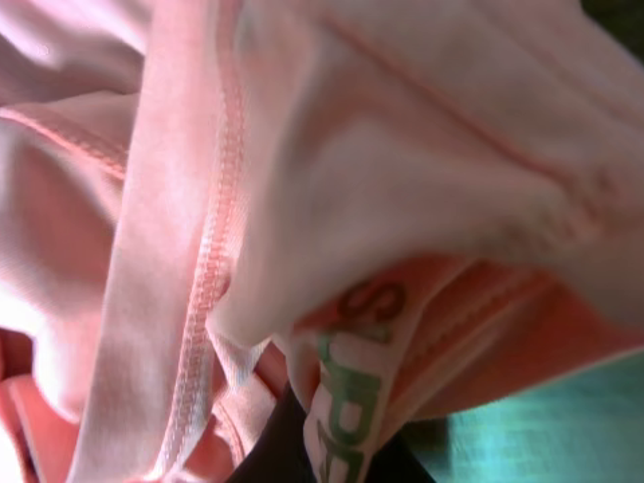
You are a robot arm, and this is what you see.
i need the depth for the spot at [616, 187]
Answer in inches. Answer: Close to 2.7 in.
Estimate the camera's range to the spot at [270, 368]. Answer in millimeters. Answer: The camera is 101 mm from the spot at [270, 368].
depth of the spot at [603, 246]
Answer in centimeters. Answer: Estimated at 7.2 cm.
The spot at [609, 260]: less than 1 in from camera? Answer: Nope.
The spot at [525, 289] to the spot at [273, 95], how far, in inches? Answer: ~2.3 in
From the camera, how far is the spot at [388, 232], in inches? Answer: That's 3.2 in.
